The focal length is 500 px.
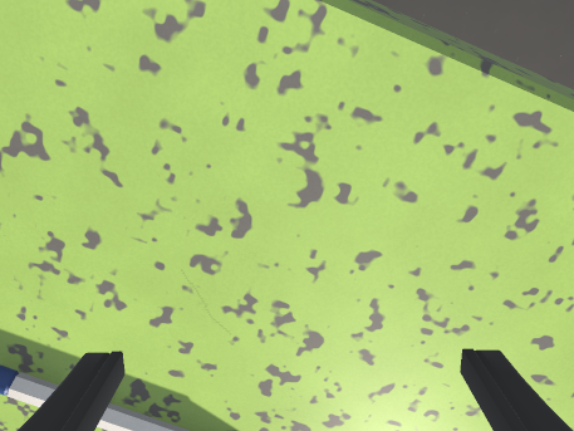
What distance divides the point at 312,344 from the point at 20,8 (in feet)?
0.357

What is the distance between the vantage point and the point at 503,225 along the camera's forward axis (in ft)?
0.398

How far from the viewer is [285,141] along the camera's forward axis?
4.54 inches

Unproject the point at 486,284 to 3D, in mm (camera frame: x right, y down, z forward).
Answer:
(52, 18, 130)

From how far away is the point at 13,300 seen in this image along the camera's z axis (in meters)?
0.145

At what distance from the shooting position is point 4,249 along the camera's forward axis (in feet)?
0.448

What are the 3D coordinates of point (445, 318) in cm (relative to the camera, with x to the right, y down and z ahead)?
(4.3, 2.8, 13.6)

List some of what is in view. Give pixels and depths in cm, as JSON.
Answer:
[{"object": "pencil", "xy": [112, 417], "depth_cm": 15.8}]

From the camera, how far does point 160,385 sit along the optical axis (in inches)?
6.19

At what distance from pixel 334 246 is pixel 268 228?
0.058 ft

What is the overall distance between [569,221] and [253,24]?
0.086 metres

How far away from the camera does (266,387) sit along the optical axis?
15.4 cm

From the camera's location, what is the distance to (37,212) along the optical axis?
0.427 feet

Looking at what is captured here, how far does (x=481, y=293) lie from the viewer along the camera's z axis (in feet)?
0.430
